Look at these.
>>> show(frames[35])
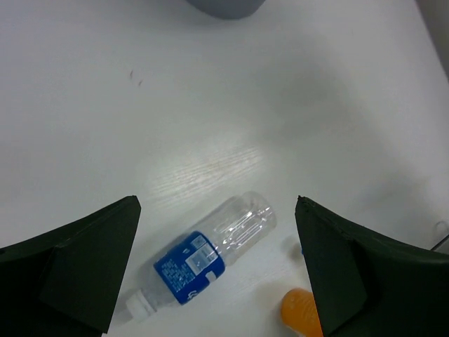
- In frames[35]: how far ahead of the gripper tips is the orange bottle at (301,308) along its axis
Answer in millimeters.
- 12 mm
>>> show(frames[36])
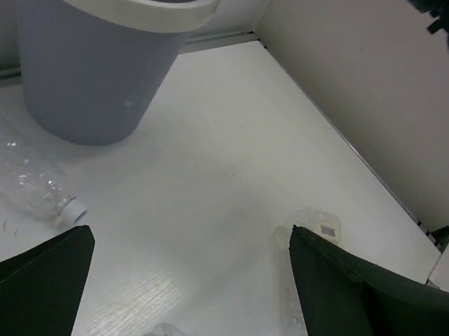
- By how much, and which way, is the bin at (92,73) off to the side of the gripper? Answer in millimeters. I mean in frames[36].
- left by 124 mm
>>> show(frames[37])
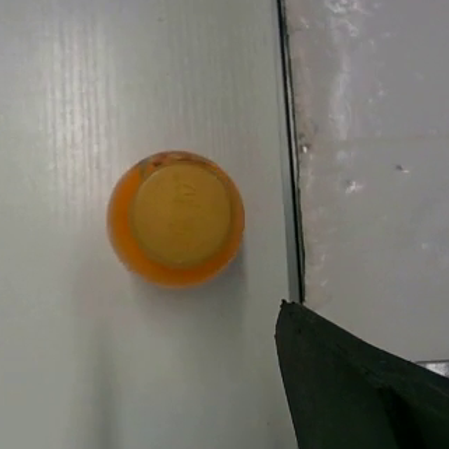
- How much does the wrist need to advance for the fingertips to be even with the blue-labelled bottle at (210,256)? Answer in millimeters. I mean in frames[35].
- 47 mm
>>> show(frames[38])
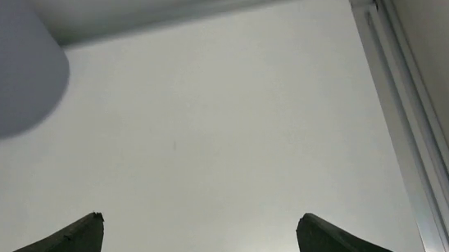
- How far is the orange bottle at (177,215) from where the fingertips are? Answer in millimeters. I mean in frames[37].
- 58 mm
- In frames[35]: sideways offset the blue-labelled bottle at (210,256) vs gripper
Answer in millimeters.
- left by 12 mm
